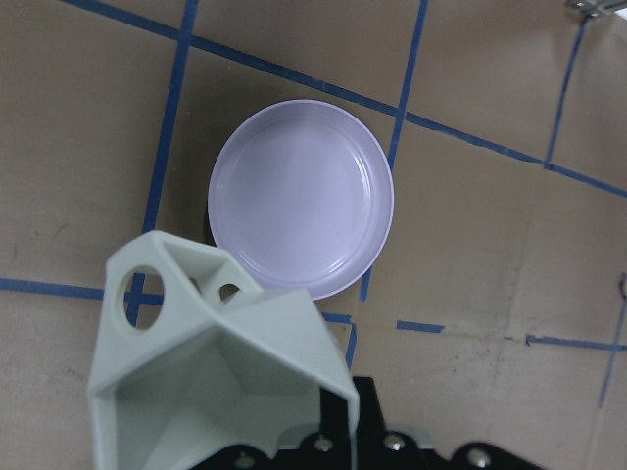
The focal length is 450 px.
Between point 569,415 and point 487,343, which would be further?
point 569,415

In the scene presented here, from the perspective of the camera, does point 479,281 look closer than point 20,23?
No

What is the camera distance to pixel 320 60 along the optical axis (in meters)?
0.46

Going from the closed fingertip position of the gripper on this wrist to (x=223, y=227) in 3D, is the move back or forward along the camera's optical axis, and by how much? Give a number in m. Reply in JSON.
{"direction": "forward", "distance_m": 0.269}

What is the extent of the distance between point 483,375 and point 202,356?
0.53 m

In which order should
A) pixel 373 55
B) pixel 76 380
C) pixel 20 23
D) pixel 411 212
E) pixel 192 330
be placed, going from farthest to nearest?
pixel 411 212
pixel 373 55
pixel 76 380
pixel 20 23
pixel 192 330

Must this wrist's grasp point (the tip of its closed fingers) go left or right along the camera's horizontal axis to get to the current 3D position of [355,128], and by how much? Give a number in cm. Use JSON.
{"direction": "right", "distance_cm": 2.6}

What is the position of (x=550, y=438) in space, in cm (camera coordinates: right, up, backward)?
(35.6, -31.3, -69.3)

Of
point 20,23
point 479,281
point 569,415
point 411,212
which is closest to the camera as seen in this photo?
point 20,23

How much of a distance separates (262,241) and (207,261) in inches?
9.80

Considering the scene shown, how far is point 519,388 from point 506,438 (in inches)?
2.96

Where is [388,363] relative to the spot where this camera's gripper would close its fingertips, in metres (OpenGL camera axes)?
(0.073, -0.098, -0.386)

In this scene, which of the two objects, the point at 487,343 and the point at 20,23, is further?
the point at 487,343

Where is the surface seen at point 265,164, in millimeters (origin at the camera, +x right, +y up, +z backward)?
(-52, 68, -445)

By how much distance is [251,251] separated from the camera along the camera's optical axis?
44.9cm

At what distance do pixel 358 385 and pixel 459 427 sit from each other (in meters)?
0.54

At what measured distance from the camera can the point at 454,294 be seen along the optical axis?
57.4 centimetres

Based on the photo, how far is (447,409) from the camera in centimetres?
59.6

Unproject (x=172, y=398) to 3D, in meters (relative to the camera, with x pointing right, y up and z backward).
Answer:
(-0.053, -0.060, -0.167)

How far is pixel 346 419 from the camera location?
0.416 ft

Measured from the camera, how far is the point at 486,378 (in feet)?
2.03

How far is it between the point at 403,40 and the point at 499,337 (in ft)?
1.33

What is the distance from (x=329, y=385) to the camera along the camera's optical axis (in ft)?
0.46

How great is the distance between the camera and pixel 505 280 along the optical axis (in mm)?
609

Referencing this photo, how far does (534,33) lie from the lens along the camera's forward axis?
571 mm

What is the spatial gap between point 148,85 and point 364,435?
36.8 cm

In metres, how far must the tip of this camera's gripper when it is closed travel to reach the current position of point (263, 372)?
0.04
